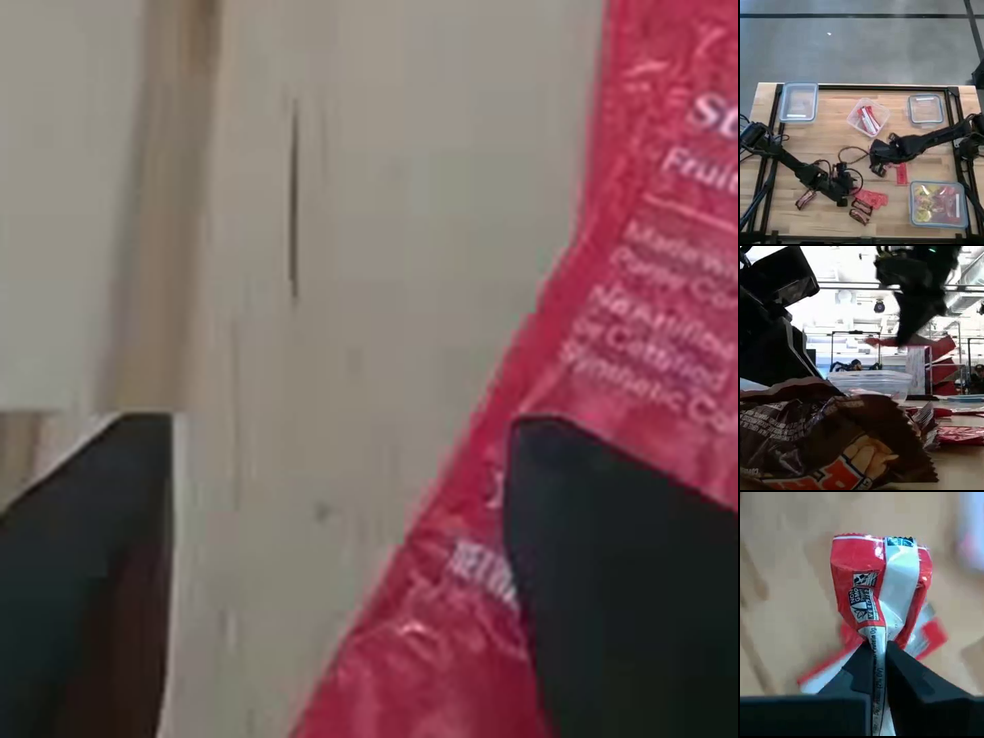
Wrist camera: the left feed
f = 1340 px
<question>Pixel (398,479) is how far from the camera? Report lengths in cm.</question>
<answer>13.4</answer>
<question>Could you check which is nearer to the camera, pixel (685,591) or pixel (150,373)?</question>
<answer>pixel (685,591)</answer>
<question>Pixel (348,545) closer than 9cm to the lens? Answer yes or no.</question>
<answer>no</answer>
